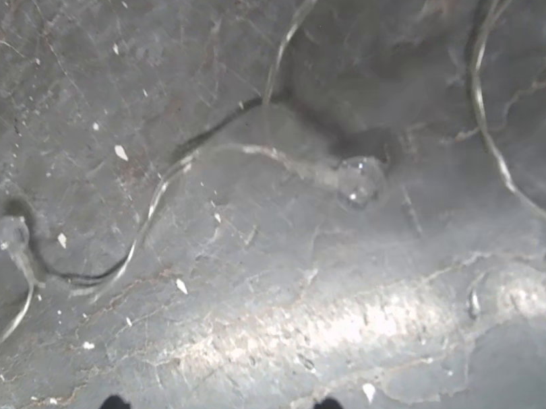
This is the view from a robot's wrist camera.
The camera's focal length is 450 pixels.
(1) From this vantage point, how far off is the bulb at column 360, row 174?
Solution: 6.1in.
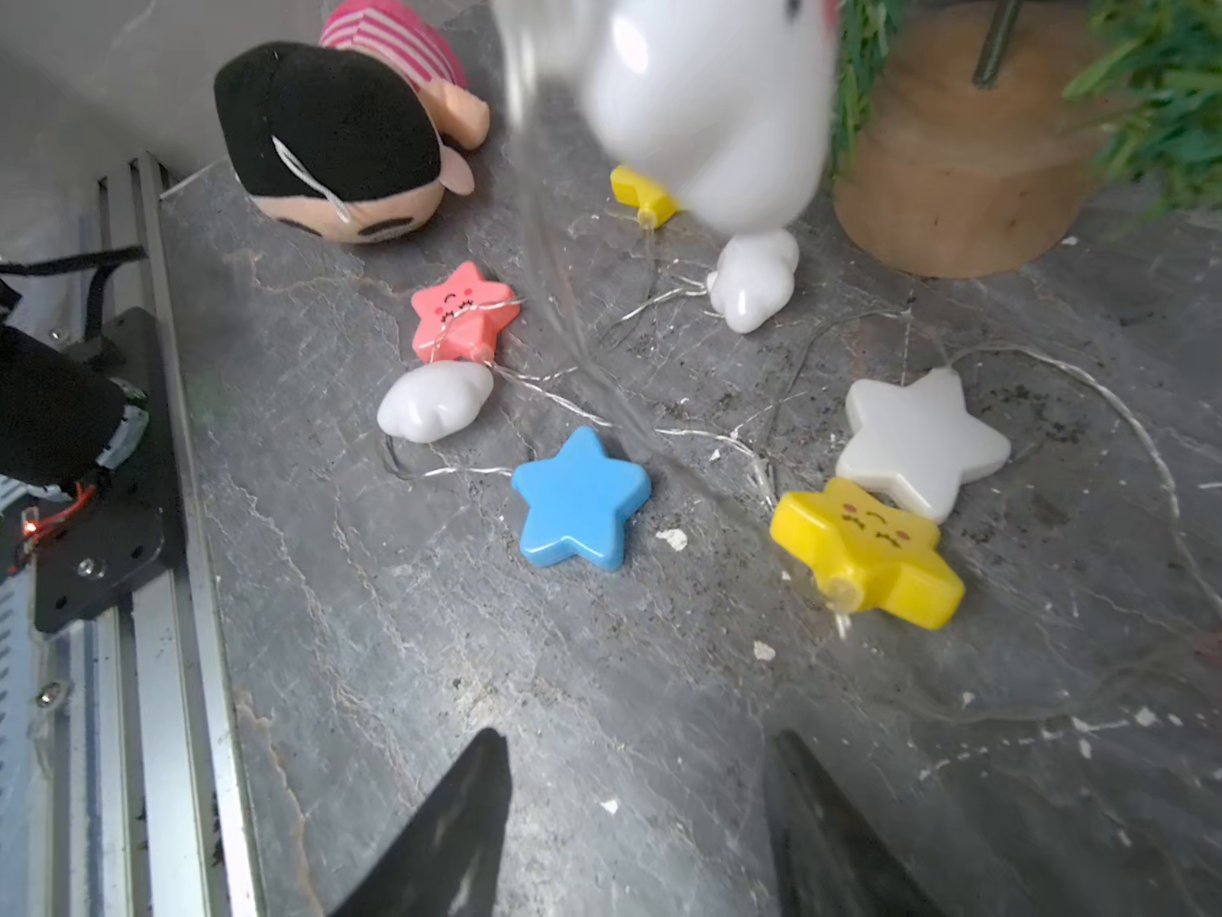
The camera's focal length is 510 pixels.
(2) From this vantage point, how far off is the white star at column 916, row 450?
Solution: 7.4in.
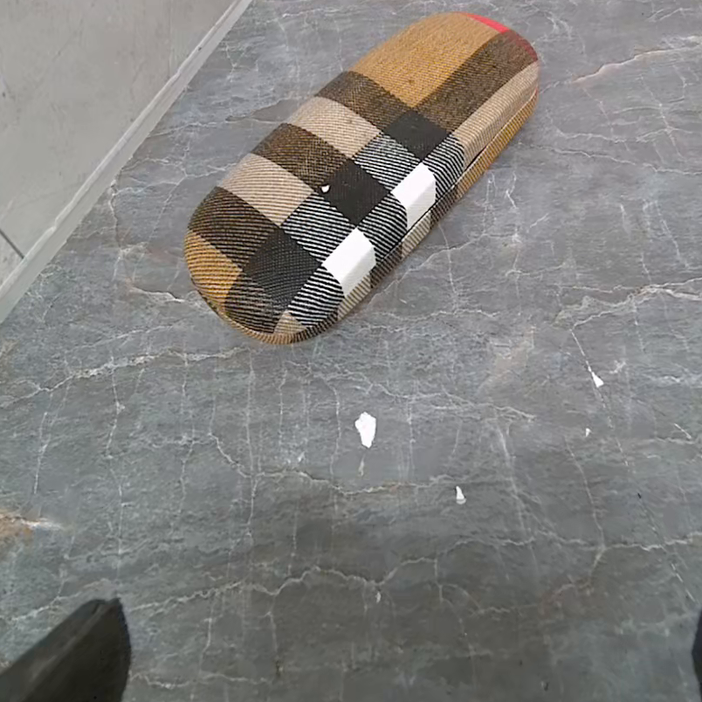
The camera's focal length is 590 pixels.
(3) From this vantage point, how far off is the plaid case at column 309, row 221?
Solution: 7.2in.
